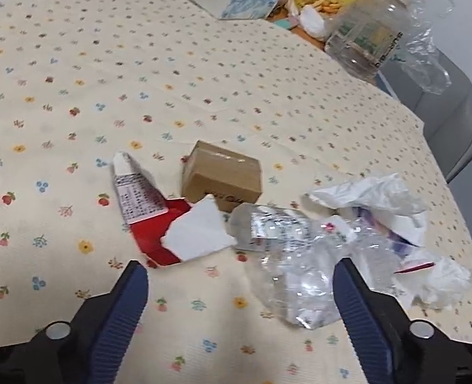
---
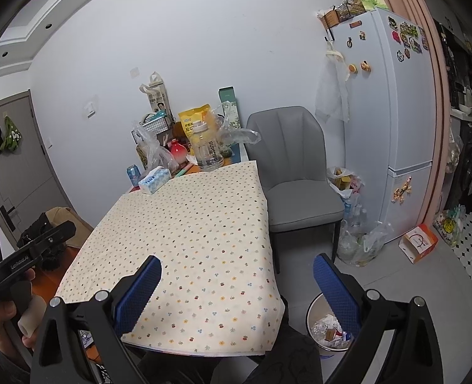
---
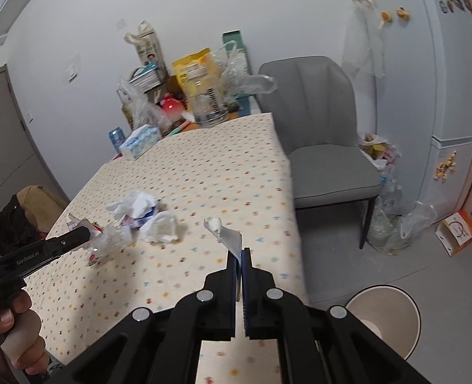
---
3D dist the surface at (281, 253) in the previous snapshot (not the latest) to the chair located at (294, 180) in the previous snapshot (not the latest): 0.511 m.
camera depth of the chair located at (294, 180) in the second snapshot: 1.209 m.
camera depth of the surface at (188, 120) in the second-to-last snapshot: 0.998 m.
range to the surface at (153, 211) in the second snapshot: 0.660 m.
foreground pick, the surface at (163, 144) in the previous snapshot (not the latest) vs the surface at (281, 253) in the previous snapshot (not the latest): The surface at (163, 144) in the previous snapshot (not the latest).
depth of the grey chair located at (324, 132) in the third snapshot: 0.968 m.
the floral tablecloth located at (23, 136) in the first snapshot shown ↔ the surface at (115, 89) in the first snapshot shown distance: 0.093 m.
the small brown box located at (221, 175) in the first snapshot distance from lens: 0.205 m.
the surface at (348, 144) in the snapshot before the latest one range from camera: 1.177 m.
